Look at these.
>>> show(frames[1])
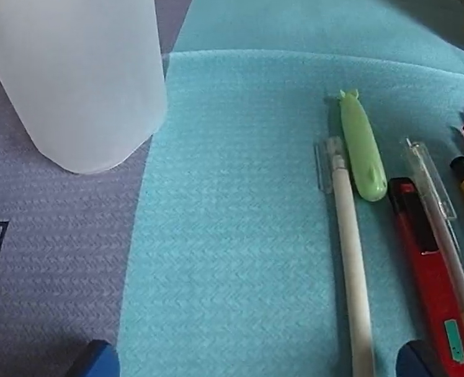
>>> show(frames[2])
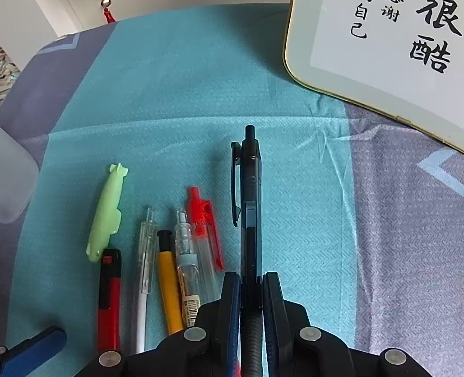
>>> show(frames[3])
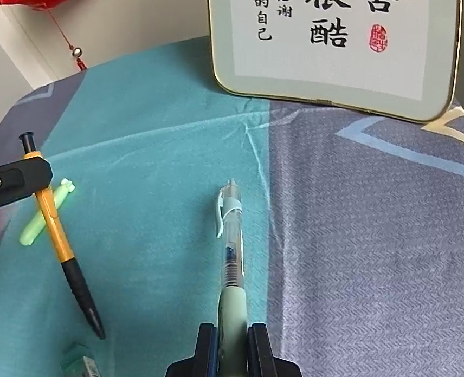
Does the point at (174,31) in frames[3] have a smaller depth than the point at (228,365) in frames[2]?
no

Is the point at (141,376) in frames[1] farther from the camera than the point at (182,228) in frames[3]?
no

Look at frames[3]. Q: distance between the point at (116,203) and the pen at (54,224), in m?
around 0.079 m

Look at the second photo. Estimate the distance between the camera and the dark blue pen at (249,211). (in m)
around 0.133 m

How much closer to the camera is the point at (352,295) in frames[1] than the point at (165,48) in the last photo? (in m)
0.273 m

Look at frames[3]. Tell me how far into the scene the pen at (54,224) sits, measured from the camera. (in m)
around 0.168 m

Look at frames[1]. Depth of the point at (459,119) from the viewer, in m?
around 0.190 m

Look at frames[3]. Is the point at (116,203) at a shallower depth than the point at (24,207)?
yes

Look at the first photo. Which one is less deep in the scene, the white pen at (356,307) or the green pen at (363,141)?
the white pen

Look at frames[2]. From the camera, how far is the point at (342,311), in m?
around 0.130 m

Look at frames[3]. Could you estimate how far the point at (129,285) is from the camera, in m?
around 0.198 m

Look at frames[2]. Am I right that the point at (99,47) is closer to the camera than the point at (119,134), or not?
no

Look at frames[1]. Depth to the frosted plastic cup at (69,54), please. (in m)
around 0.120 m

